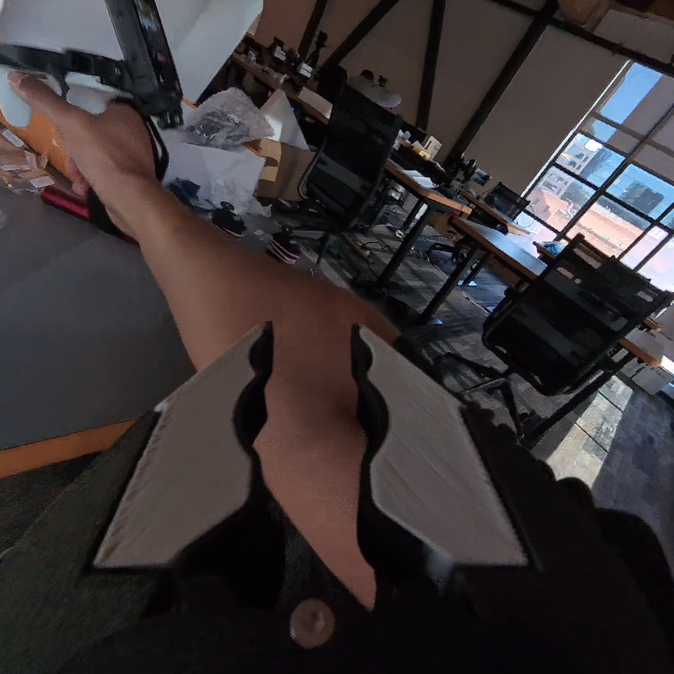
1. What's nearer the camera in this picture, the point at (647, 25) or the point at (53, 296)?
point at (53, 296)
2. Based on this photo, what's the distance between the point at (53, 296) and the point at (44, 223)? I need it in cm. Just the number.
12.5
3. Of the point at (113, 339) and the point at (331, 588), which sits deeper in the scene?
point at (331, 588)
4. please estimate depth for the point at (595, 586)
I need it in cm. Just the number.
5.9
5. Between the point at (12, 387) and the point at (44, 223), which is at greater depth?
point at (44, 223)
